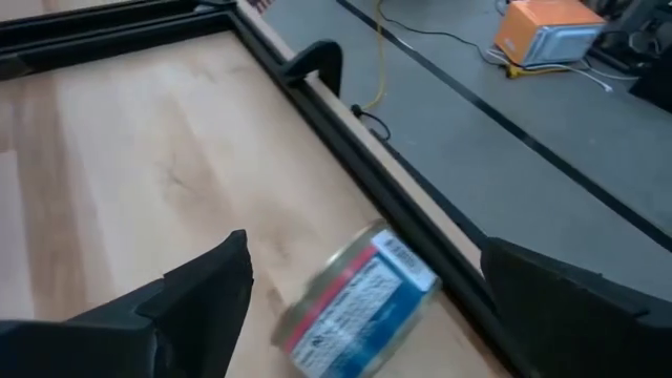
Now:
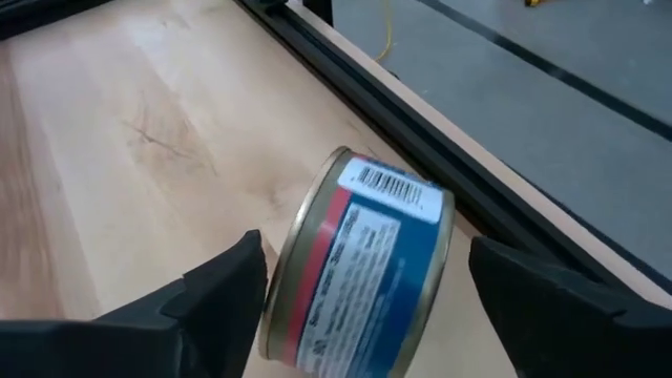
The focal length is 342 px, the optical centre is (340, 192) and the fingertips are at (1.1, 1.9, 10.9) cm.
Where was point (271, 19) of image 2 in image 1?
[291, 90]
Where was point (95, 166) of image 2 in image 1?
[127, 199]
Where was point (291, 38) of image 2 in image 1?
[306, 108]
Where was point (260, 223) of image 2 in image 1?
[267, 267]
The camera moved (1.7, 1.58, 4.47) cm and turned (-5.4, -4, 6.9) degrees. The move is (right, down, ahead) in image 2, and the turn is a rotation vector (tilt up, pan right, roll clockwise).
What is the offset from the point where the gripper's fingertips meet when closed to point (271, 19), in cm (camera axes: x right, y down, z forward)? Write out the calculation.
Match in image 1: (291, 90)
Lens distortion: small
With the camera's turn undone = (291, 90) rotated by (5.4, 4, -6.9) degrees = (300, 60)
Disparity in y = 60 − 19 = 41 px
Pixels from centre = 60 − 192 = -132 px
Depth = (focal length × move down − pixels from centre × move ahead) ÷ disparity = (342 × 1.58 − (-132) × 4.47) ÷ 41 = (540.36 − (-590.04)) ÷ 41 = 1130.4 ÷ 41 = 27.6 cm
Right of the camera = (x − centre x) × depth ÷ focal length = (271 − 340) × 27.6 ÷ 342 = -5.6 cm
Down from the camera = (y − centre y) × depth ÷ focal length = (19 − 192) × 27.6 ÷ 342 = -14.0 cm
From the fingertips = (right, down, depth) − fingertips = (-5.6, -14.0, 27.6) − (1.1, 1.9, 10.9) = (-6.7, -15.9, 16.7) cm
Between the fingers? no
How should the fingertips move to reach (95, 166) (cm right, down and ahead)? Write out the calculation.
Match in image 1: (127, 199)
Lens distortion: small
With the camera's turn undone = (127, 199) rotated by (5.4, 4, -6.9) degrees = (159, 190)
Disparity in x = 159 − 95 = 64 px
Pixels from centre = 159 − 340 = -181 px
Depth = (focal length × move right − pixels from centre × move ahead) ÷ disparity = (342 × 1.7 − (-181) × 4.47) ÷ 64 = (581.4 − (-809.07)) ÷ 64 = 1390.47 ÷ 64 = 21.7 cm
Right of the camera ≈ -15.8 cm
Down from the camera ≈ -1.7 cm
From the fingertips = (right, down, depth) − fingertips = (-15.8, -1.7, 21.7) − (1.1, 1.9, 10.9) = (-16.9, -3.6, 10.8) cm
Between the fingers? no
